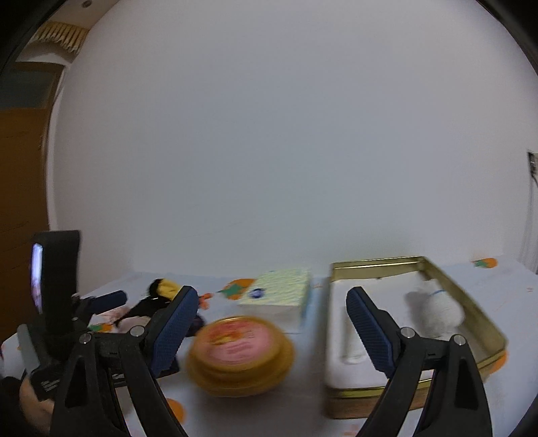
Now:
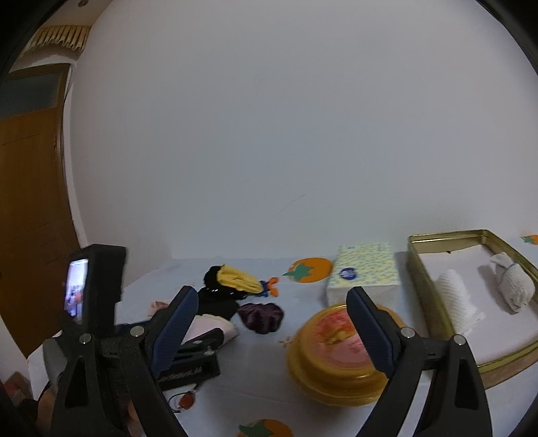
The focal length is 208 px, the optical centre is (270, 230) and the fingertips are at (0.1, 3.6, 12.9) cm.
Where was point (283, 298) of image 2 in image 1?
[210, 310]
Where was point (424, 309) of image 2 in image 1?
[325, 329]
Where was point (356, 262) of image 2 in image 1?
[268, 284]
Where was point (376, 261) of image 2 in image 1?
[287, 283]
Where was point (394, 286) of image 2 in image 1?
[292, 307]
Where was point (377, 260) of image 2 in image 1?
[288, 283]
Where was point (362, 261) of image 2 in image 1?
[274, 283]
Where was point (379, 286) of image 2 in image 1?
[278, 306]
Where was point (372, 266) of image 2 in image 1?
[280, 288]
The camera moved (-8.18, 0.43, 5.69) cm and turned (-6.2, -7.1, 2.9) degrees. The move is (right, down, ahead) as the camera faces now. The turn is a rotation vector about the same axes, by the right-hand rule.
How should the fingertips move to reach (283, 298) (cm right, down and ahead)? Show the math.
Same point in image 1: (210, 310)
Lens distortion: too large to triangulate
Depth by eye ≈ 33.7 cm
Right of the camera ≈ 2.3 cm
Down from the camera ≈ 11.4 cm
Offset = (right, down, depth) - fingertips = (2.3, 11.4, 33.7) - (0.1, 3.6, 12.9) = (2.2, 7.8, 20.8) cm
Between the fingers? no
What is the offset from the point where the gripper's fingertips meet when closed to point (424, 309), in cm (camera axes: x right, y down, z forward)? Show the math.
Same point in image 1: (325, 329)
Lens distortion: too large to triangulate
Depth by eye ≈ 21.1 cm
Right of the camera ≈ 21.2 cm
Down from the camera ≈ 10.9 cm
Offset = (right, down, depth) - fingertips = (21.2, 10.9, 21.1) - (0.1, 3.6, 12.9) = (21.1, 7.3, 8.2) cm
Between the fingers? no
